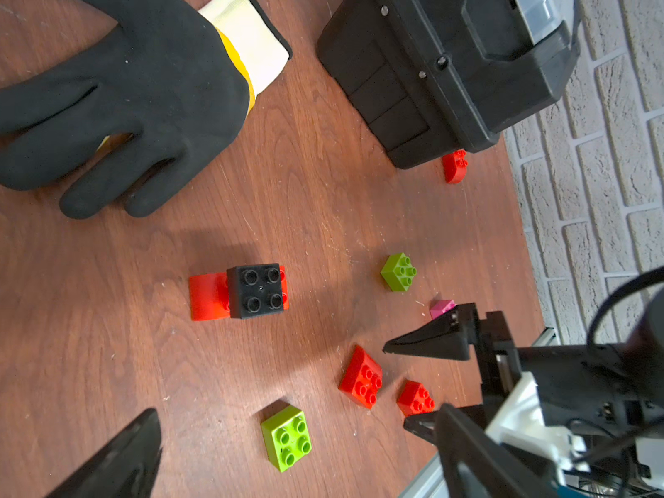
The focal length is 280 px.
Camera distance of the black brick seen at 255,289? I'd say 178 millimeters.
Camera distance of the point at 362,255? I'd say 330 millimeters.
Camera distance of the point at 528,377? I'd say 188 millimeters.
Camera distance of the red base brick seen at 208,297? I'd say 194 millimeters.
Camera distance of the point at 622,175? I'd say 611 millimeters.
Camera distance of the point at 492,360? I'd say 211 millimeters.
